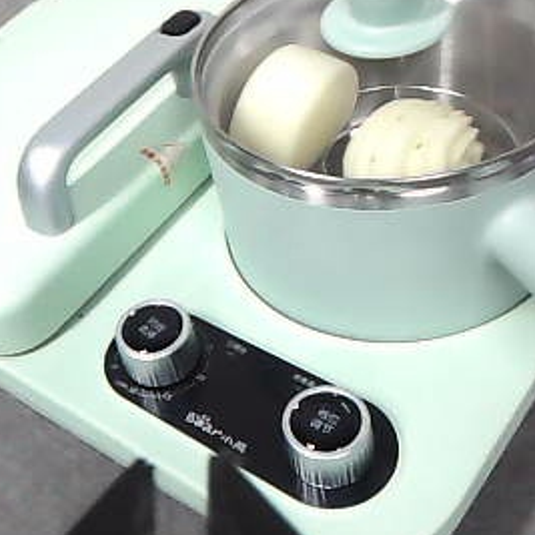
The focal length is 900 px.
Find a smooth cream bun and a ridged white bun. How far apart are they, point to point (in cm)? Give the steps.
Smooth cream bun: at (295, 99), depth ~ 38.8 cm
Ridged white bun: at (413, 137), depth ~ 36.5 cm
Offset in the image plane ~ 4.9 cm
Depth offset = 38.8 - 36.5 = 2.3 cm
Straight-line distance = sqrt(offset in the image plane**2 + depth offset**2) = sqrt(4.9**2 + 2.3**2) = 5.4 cm
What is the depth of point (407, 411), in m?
0.354
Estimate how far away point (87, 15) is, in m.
0.532
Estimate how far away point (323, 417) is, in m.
0.336
